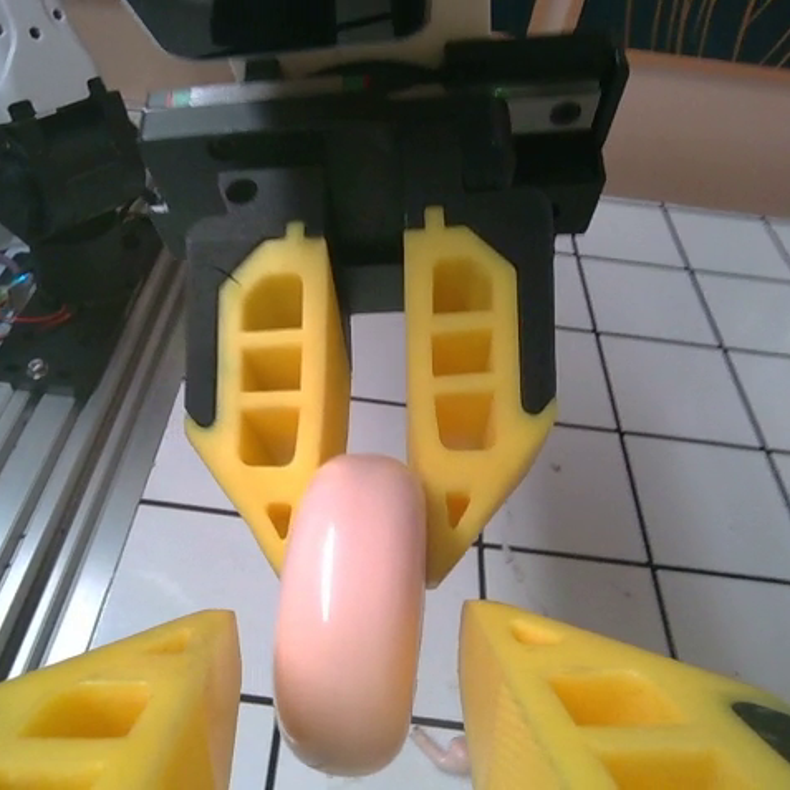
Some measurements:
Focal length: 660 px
Prompt: How far must the arm move sideways so the gripper is aligned with the small pink earbud at (441,754) (cm)? Count left as positive.
Response: -4.8

Prompt: What advance is still needed to bring the fingertips level with the small pink earbud at (441,754) (cm)?
Response: 12.8

Prompt: Measure the gap from the fingertips to the case at (348,626). I need it in cm.
Response: 0.9

